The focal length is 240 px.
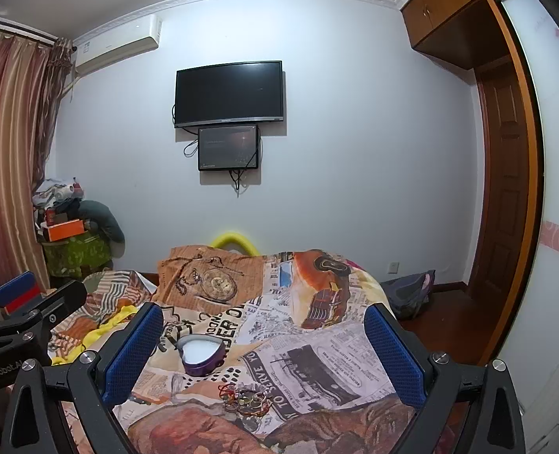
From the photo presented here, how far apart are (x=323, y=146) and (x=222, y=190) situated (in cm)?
73.3

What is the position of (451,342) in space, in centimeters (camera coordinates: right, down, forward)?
(116.2, 73.6, 117.1)

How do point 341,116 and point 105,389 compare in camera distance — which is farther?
point 341,116

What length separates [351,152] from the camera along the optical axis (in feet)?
5.057

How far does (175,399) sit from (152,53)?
2107mm

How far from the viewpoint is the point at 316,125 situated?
1.500m

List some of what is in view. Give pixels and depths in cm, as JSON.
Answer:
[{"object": "jewelry", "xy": [248, 401], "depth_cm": 28.7}, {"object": "heart-shaped box", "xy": [202, 354], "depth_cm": 41.4}]

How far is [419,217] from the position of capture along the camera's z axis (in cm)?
164.0

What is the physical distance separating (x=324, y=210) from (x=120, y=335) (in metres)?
1.601

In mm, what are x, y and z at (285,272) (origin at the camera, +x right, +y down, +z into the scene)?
(24, 180, 945)

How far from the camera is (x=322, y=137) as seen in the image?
59.80 inches

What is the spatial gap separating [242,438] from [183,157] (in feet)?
5.369

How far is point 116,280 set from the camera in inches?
40.28

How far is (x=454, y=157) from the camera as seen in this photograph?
1.536 m

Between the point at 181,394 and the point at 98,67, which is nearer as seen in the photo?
the point at 181,394

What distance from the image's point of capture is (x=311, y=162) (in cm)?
155.3

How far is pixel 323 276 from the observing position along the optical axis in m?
0.838
